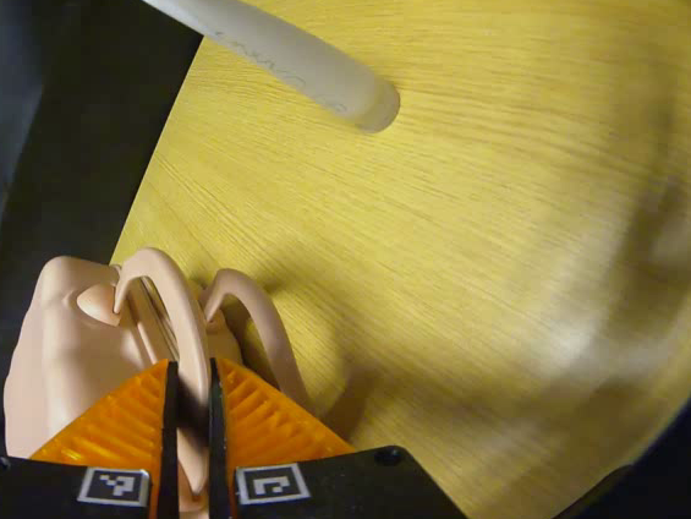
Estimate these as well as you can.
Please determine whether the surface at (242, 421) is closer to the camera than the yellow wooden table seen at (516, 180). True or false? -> true
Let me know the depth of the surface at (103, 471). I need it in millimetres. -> approximately 61 mm
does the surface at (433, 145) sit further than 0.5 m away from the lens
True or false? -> false
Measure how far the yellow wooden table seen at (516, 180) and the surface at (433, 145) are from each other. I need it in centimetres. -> approximately 6.5 cm
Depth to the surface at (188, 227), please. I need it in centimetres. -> approximately 40.0 cm
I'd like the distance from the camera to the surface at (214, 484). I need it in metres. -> approximately 0.074 m
